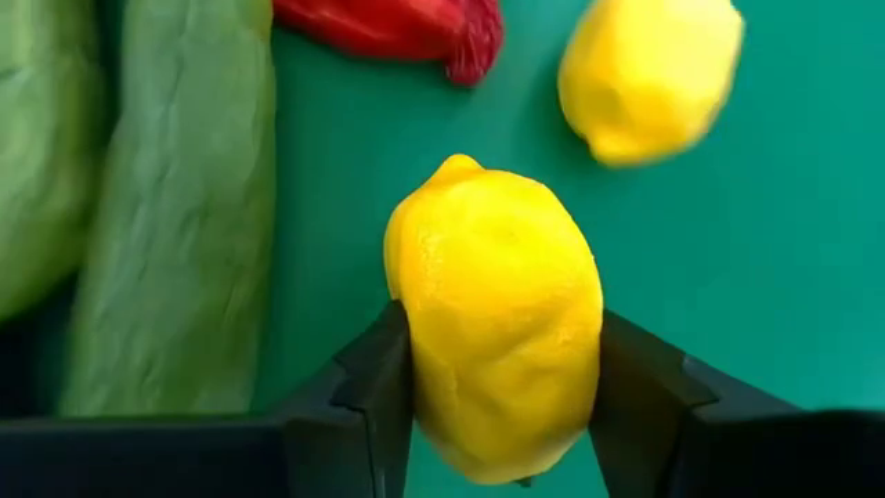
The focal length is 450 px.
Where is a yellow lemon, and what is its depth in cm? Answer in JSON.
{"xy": [492, 277], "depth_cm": 8.0}
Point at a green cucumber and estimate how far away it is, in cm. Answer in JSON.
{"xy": [170, 306], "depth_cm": 10.4}
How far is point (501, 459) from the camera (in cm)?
8.3
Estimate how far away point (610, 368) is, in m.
0.08
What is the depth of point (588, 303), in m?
0.08
